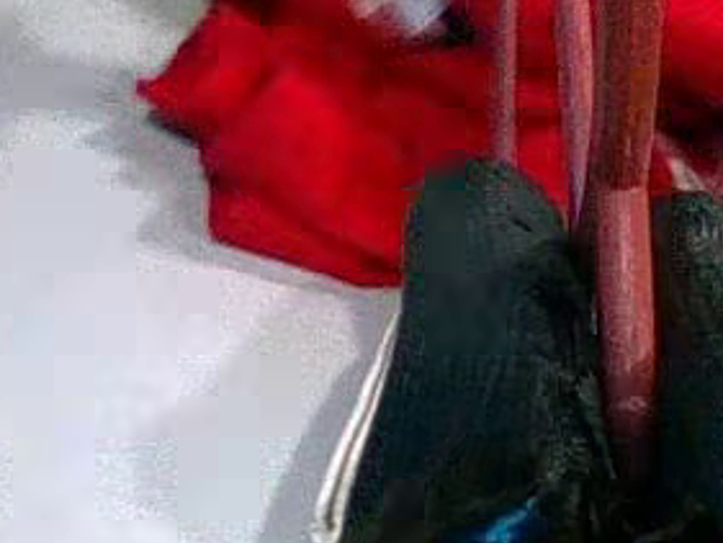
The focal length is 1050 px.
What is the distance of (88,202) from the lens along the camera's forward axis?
1.284ft

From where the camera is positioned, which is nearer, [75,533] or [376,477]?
[376,477]

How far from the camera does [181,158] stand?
0.421 meters

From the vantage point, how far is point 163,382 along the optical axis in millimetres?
341

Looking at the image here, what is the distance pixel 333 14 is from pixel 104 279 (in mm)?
146

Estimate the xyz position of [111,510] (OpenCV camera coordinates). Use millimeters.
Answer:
(-66, 63, 304)

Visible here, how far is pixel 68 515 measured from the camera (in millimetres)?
300

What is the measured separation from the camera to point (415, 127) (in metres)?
0.414

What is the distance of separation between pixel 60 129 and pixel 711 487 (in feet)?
1.263

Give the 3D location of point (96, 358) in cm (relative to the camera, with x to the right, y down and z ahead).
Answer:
(-8.0, 2.6, 34.2)

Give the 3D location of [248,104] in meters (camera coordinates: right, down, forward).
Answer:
(-0.040, -0.060, 0.382)

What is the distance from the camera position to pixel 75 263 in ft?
1.207

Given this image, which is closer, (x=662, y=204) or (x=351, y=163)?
(x=662, y=204)

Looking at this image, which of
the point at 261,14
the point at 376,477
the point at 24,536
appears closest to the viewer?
the point at 376,477

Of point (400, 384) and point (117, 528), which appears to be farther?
point (117, 528)

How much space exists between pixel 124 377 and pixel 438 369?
283mm

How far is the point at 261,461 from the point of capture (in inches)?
12.83

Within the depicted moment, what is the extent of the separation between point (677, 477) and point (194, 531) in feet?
0.837

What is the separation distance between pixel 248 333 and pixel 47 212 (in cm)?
8.4

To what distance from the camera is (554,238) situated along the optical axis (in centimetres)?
7.8

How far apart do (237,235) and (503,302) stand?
0.322 metres

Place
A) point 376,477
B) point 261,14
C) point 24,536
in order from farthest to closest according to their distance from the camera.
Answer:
point 261,14, point 24,536, point 376,477

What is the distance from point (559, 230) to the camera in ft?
0.262
